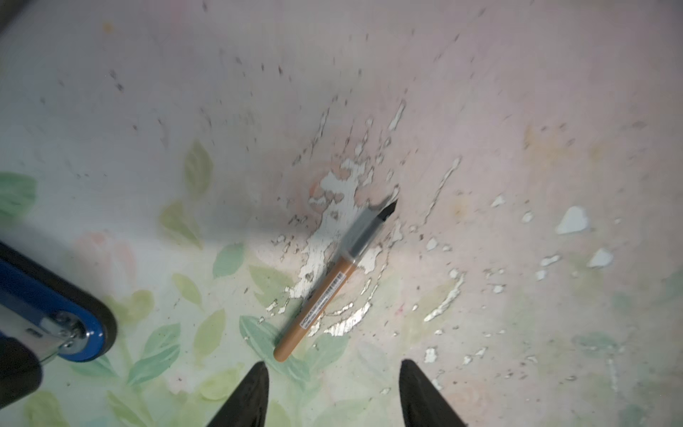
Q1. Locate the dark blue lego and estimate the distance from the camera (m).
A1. I'd need a view that shows the dark blue lego, and this one doesn't.

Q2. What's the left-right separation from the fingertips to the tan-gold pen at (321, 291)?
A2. left by 0.006 metres

